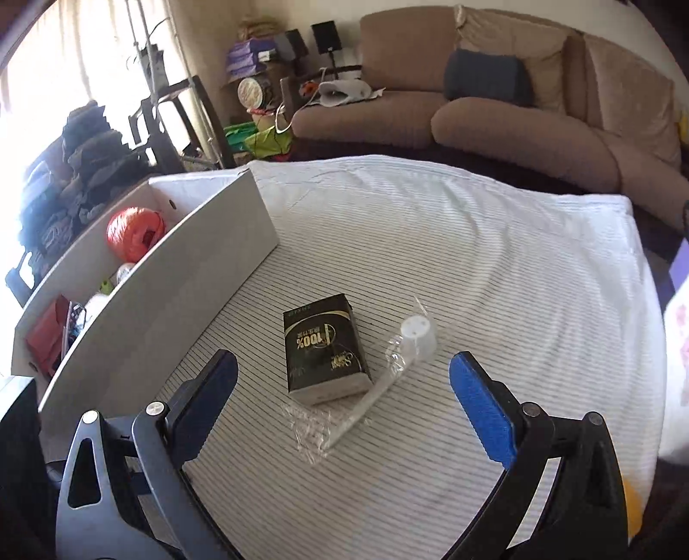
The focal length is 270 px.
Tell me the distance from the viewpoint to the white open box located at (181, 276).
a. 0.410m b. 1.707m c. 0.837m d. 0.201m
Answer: d.
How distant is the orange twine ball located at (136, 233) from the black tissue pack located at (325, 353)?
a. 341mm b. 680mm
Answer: a.
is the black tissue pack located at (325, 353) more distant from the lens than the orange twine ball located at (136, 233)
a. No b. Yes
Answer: a.
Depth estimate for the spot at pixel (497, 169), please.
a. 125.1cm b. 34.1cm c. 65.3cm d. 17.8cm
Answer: c.
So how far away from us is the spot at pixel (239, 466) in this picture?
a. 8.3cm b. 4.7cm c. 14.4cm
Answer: c.
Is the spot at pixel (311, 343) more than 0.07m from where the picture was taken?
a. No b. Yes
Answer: b.
